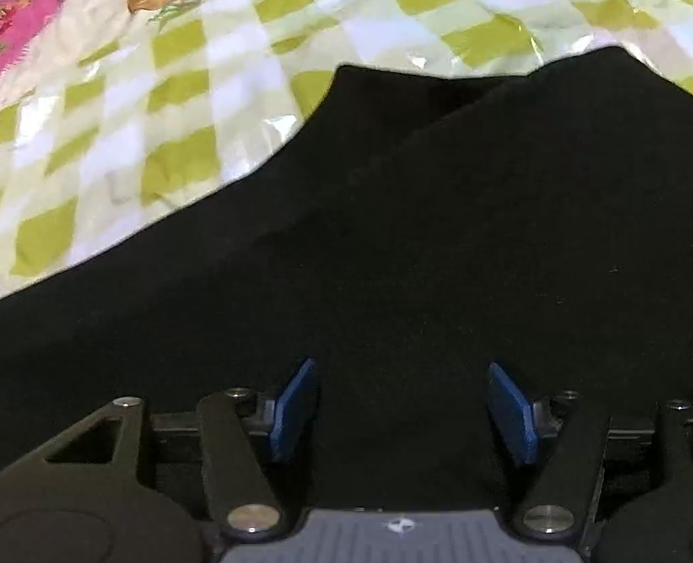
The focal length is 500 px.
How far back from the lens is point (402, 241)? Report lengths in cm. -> 18.9
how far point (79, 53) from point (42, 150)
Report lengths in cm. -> 28.0
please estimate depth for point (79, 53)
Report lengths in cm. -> 56.2
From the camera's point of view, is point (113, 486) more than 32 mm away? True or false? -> true
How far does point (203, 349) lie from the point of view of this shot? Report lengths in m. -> 0.179
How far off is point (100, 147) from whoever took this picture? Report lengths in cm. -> 33.8
